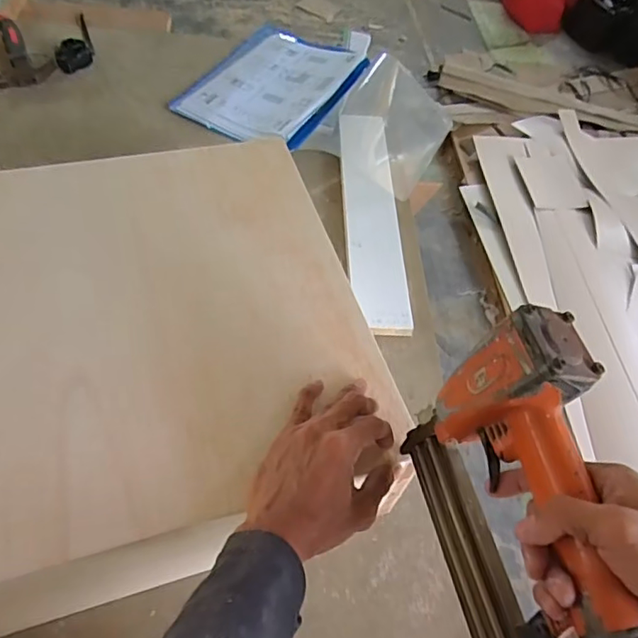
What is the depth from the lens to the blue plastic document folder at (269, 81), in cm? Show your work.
Opposite edges: (169, 109), (369, 36)
True size parallel to the image plane ≈ 39.4 cm
Size in pixels = sqrt((369 - 169)^2 + (109 - 36)^2) = 213 px
Focal length ≈ 560 px
Distance from the camera = focal length * true size / size in pixels = 560 * 39.4 / 213 = 103.6 cm
